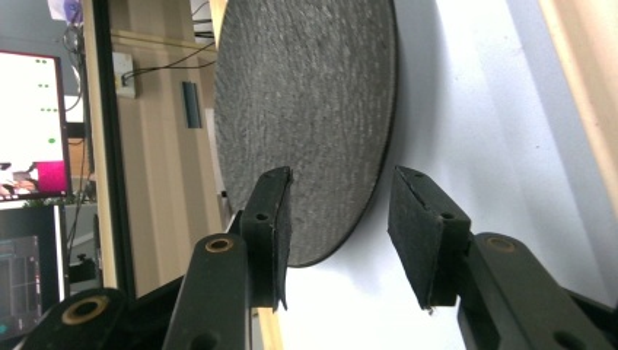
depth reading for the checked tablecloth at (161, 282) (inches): not in this picture
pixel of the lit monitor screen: (29, 123)
